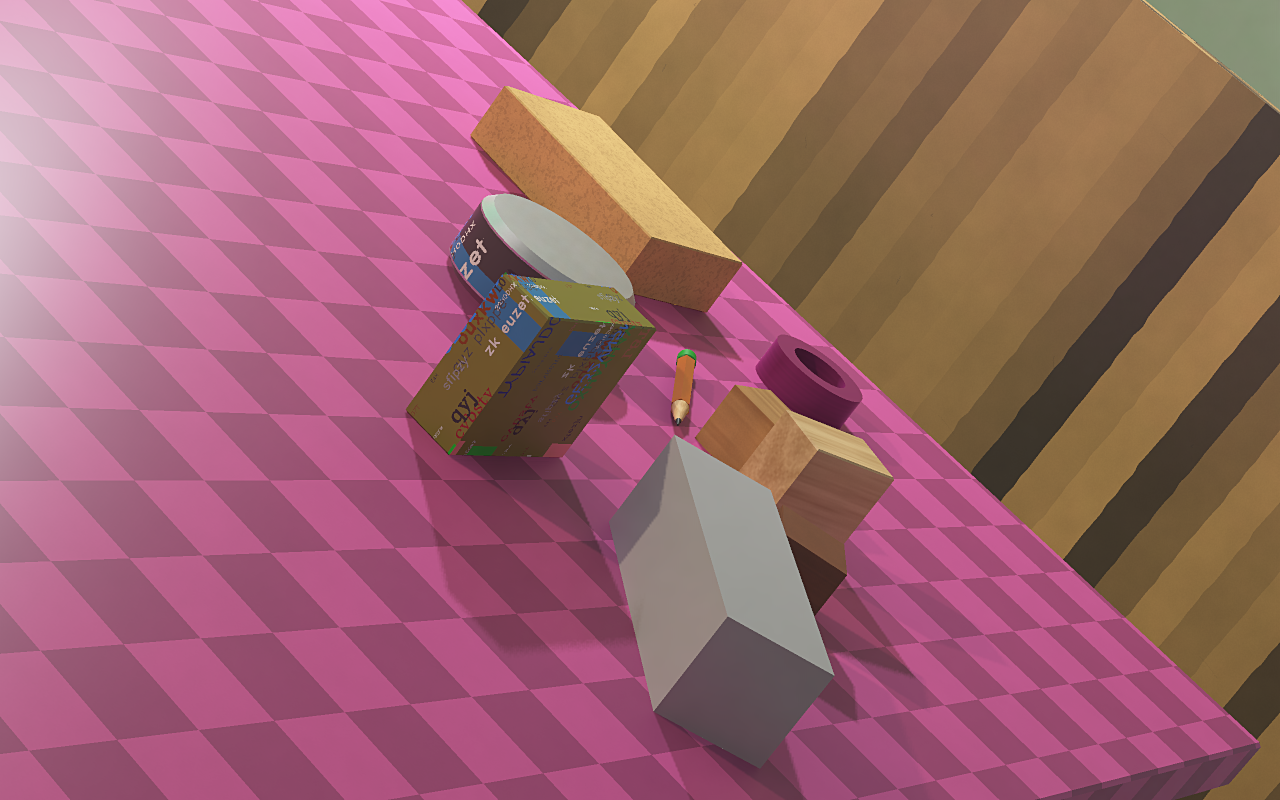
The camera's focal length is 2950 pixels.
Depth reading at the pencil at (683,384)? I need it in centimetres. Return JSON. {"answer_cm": 138.1}
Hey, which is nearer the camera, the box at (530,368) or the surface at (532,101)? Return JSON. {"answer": "box at (530,368)"}
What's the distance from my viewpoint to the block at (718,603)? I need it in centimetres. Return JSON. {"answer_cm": 107.2}
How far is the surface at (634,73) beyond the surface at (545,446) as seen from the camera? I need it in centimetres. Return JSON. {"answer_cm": 78.9}
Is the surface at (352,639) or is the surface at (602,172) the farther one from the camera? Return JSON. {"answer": "surface at (602,172)"}
